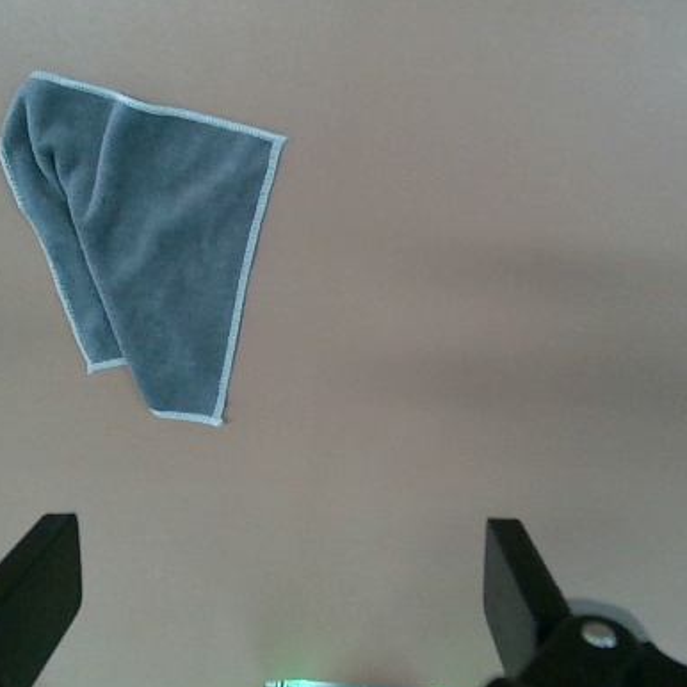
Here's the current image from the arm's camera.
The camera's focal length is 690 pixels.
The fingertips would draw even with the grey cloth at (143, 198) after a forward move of 0.37 m.
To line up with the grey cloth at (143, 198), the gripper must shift left.
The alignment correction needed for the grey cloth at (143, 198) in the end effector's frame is 0.13 m left and 0.08 m up.
